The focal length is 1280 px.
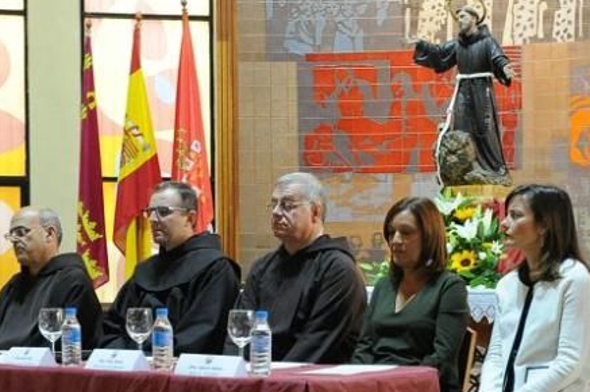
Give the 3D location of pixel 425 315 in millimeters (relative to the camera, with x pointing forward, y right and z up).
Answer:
(3972, 409, -373)

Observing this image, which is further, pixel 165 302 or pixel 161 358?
pixel 165 302

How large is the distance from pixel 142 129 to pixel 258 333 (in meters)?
5.97

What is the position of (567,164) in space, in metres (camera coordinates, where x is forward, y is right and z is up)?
(9.73, 2.09, 0.25)

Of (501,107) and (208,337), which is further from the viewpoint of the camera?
(501,107)

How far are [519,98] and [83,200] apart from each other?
3413 millimetres

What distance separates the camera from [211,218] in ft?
31.1

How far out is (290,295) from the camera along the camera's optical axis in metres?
4.25

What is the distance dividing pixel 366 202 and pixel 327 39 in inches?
52.7

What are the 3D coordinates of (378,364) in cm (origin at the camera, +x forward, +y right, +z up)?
(395, 26, -52)

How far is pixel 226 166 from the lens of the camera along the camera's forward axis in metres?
10.3

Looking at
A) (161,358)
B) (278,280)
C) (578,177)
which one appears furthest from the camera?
(578,177)

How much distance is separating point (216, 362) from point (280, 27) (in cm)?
723

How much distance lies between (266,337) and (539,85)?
7.03 m

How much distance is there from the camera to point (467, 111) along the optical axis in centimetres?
717

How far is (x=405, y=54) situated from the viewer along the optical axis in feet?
33.4

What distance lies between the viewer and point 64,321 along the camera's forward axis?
12.6ft

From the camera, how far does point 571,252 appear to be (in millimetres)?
4018

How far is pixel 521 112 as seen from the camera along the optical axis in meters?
9.91

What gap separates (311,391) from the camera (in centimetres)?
303

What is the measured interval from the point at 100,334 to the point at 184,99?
508 centimetres

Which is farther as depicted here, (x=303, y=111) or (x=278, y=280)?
(x=303, y=111)

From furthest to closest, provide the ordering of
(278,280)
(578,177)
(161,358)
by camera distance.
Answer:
(578,177) → (278,280) → (161,358)
